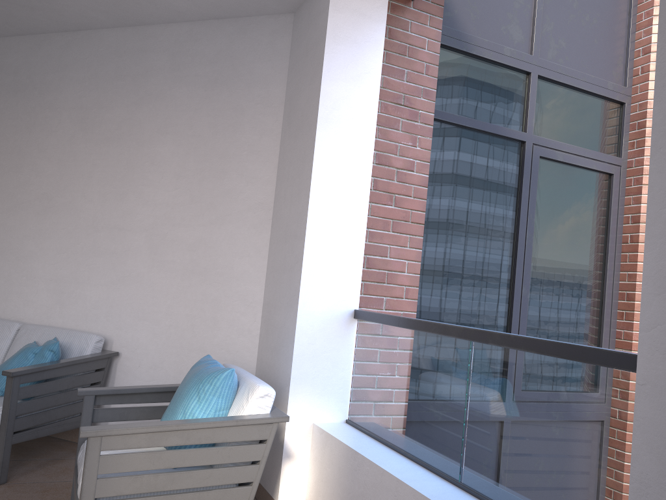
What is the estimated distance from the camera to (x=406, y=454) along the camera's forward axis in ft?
8.27

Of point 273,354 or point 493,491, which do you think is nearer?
point 493,491

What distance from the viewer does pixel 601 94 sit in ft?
14.2

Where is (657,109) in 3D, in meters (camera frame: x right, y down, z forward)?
(0.69, -0.30, 1.23)

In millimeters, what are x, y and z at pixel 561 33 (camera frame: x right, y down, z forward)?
(1665, -1575, 4200)

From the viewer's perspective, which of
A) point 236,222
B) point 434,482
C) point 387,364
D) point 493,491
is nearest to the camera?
point 493,491

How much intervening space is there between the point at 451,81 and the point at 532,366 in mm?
2386

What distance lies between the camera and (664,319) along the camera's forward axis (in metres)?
1.16

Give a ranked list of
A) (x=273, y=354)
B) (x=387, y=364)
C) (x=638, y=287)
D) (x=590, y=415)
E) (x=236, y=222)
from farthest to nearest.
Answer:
1. (x=638, y=287)
2. (x=236, y=222)
3. (x=273, y=354)
4. (x=387, y=364)
5. (x=590, y=415)

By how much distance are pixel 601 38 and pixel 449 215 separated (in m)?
1.98

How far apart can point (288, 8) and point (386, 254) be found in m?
1.67

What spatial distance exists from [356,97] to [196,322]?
67.1 inches

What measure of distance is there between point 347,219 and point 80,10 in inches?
95.8

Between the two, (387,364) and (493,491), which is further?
(387,364)

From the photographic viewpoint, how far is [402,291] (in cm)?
324

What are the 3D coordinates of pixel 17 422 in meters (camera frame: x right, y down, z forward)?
(-1.70, 0.93, 3.11)

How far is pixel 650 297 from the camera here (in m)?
1.19

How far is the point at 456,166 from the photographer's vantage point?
3784mm

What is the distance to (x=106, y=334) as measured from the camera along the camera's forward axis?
3.89 meters

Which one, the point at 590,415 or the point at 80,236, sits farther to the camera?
the point at 80,236

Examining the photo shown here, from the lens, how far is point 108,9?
151 inches

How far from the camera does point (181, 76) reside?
3886mm

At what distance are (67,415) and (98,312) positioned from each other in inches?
29.4
